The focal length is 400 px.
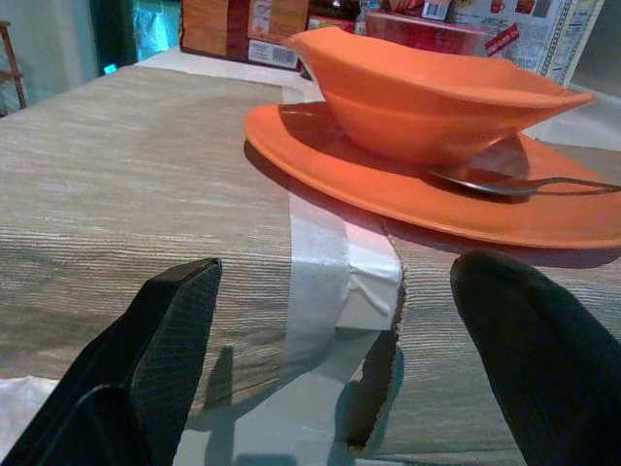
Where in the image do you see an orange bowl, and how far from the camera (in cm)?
(427,96), 18.8 cm

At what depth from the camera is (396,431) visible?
8.49 inches

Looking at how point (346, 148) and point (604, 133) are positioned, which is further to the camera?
point (604, 133)

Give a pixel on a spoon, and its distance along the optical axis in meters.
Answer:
(505, 182), 0.237 meters

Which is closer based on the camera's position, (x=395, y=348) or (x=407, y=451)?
(x=395, y=348)

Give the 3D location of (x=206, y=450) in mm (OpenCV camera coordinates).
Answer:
(-76, 154, 281)

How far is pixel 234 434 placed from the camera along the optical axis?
0.269 meters

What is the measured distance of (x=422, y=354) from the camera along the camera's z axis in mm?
178

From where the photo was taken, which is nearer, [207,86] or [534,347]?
[534,347]

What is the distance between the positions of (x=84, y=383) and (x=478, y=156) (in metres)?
0.267

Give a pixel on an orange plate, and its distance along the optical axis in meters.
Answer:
[544,210], 0.219 meters

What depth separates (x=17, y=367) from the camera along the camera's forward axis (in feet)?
0.597

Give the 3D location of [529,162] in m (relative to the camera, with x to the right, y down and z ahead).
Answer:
(0.153, -0.051, 0.280)

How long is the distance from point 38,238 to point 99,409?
0.112m

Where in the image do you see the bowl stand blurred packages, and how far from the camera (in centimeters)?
[244,28], 50.8 centimeters

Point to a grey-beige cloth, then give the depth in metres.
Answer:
[116, 183], 0.185 metres

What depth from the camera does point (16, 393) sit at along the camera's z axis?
18.7 centimetres

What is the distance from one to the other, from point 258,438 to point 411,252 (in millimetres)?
184

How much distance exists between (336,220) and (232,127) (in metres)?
0.135

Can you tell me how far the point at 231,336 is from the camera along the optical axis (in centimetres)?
16.9

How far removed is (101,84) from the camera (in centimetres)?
32.3

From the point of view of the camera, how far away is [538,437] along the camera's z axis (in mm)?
70
